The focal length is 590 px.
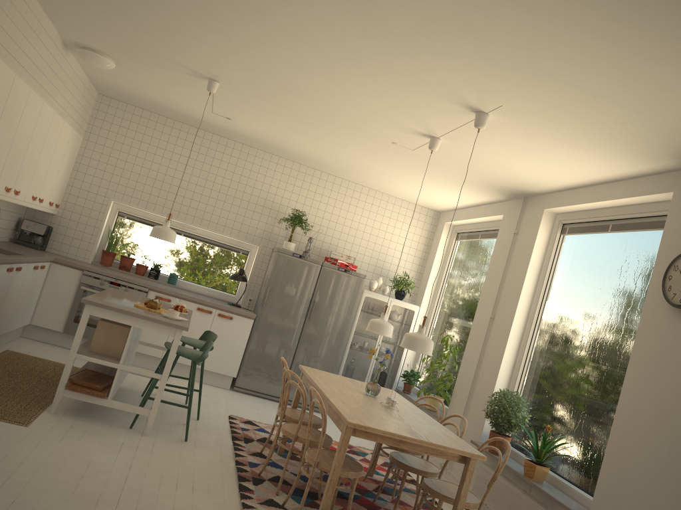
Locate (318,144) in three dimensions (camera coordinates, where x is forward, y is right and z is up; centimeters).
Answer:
(628, -24, 113)

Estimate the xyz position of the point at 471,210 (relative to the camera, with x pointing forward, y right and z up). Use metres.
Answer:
(7.08, 1.57, 0.49)

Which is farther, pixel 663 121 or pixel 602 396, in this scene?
pixel 602 396

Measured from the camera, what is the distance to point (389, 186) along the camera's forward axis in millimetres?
7338

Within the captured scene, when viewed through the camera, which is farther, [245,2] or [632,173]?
[632,173]

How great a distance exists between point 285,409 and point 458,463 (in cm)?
199

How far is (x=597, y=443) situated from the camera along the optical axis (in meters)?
4.18

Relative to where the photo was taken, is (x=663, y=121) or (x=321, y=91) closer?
(x=663, y=121)

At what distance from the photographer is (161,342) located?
21.8 ft

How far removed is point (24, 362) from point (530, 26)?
199 inches

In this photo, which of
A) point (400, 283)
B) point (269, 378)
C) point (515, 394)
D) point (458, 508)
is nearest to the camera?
point (458, 508)

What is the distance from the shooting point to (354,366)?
23.8 feet

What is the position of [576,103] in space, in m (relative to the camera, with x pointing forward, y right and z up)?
(3.44, 1.38, 0.86)

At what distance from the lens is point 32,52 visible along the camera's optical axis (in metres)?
4.70

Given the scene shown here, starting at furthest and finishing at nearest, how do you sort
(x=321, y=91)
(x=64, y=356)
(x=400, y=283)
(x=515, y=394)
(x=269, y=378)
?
(x=400, y=283) → (x=269, y=378) → (x=64, y=356) → (x=515, y=394) → (x=321, y=91)

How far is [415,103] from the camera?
166 inches

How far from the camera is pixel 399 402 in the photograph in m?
4.67

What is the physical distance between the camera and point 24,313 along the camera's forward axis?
600 centimetres

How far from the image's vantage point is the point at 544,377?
4991 millimetres

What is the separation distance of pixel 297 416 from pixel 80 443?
5.20ft

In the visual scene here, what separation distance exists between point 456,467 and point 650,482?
236 centimetres

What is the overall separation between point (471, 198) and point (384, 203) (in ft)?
4.89

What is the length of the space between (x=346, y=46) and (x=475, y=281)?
385 cm
